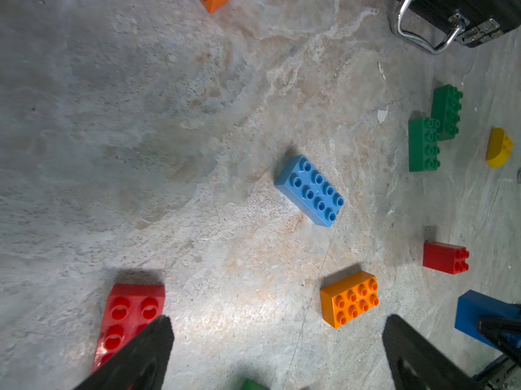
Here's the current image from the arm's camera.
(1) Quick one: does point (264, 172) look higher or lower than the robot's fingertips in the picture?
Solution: higher
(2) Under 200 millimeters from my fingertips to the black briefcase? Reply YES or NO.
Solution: NO
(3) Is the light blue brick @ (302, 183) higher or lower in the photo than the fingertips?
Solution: higher
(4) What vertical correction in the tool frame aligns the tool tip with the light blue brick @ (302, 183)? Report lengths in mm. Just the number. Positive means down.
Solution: -15
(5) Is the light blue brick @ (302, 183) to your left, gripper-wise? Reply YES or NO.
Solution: NO
